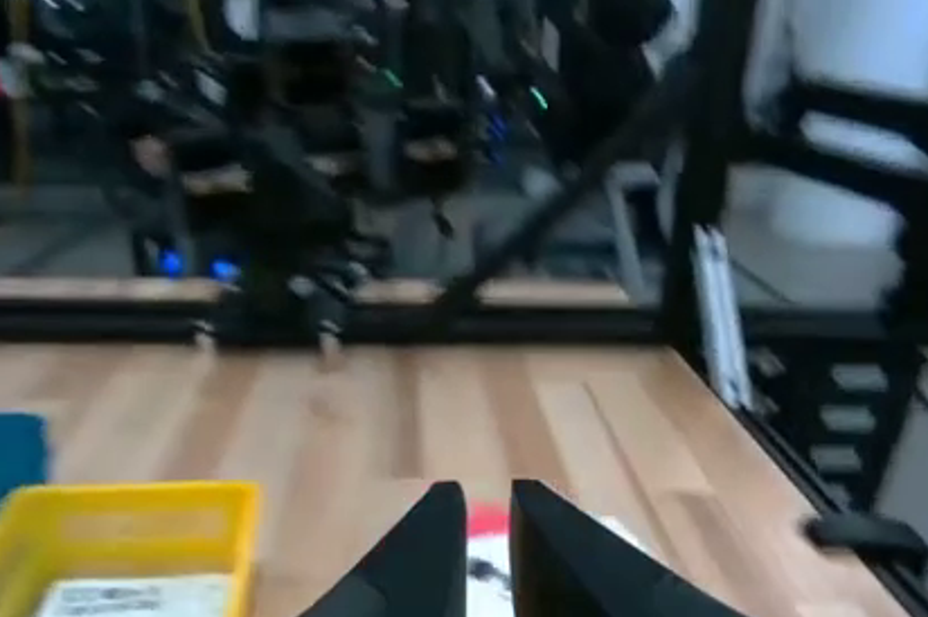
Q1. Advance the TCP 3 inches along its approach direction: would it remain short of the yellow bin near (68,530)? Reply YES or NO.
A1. YES

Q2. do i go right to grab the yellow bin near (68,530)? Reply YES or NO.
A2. NO

